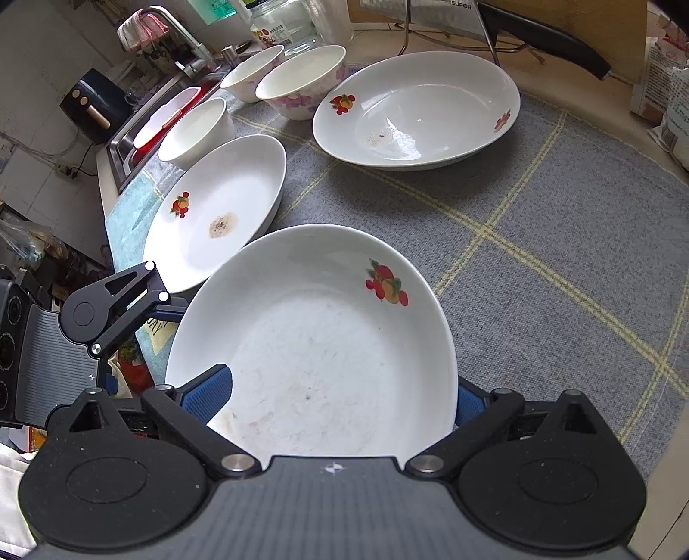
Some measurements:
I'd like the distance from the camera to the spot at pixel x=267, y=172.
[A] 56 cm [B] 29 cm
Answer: B
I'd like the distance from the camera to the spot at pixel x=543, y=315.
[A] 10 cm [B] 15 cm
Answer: B
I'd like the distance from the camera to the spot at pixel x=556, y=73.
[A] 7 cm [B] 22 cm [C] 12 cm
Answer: B
